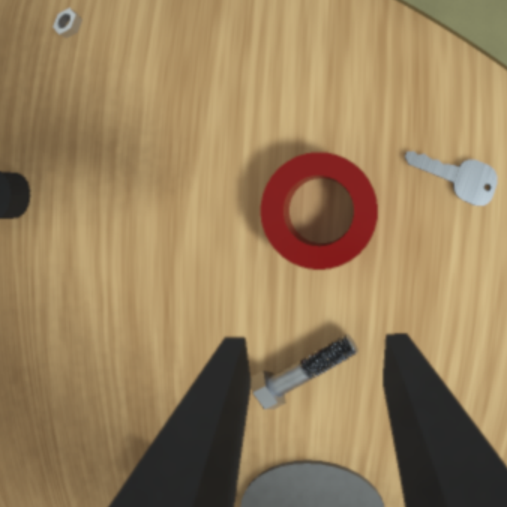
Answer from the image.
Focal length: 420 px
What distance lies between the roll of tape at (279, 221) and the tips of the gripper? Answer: roughly 10.9 cm
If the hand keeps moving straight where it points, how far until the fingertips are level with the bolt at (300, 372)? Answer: roughly 9.1 cm
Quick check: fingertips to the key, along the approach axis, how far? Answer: roughly 12.0 cm
